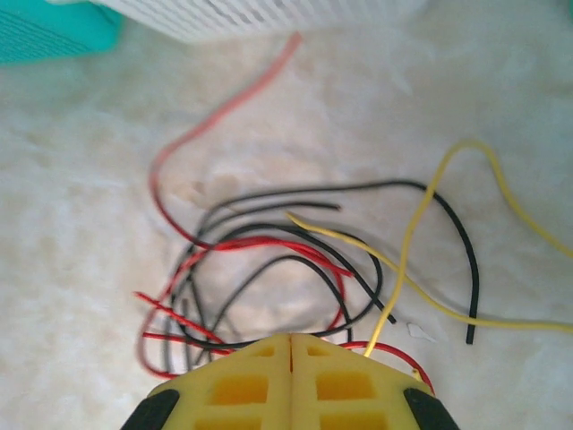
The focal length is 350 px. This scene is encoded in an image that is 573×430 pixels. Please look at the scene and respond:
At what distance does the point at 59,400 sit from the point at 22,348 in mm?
63

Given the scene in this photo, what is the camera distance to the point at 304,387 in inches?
2.56

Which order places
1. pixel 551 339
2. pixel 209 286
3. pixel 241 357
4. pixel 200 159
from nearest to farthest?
pixel 241 357
pixel 551 339
pixel 209 286
pixel 200 159

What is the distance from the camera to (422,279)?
19.7cm

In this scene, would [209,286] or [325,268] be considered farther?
[209,286]

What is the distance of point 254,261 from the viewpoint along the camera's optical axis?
23.6 cm

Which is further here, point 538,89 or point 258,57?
point 258,57

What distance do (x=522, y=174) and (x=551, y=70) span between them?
0.061m

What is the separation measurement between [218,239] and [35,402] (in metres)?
0.212

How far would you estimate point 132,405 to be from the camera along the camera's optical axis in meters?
0.251

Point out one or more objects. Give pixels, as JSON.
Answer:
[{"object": "yellow cable", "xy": [411, 227]}]

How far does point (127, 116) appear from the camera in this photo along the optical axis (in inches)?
11.96

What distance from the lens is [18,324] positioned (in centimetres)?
30.9

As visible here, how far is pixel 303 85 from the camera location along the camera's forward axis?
246mm

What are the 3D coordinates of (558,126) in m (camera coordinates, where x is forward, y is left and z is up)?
(0.186, -0.145, 0.049)

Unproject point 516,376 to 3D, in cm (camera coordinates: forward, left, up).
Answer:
(17.3, -11.4, -7.9)

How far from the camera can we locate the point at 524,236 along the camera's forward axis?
0.599 ft

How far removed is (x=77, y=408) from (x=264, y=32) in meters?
0.319
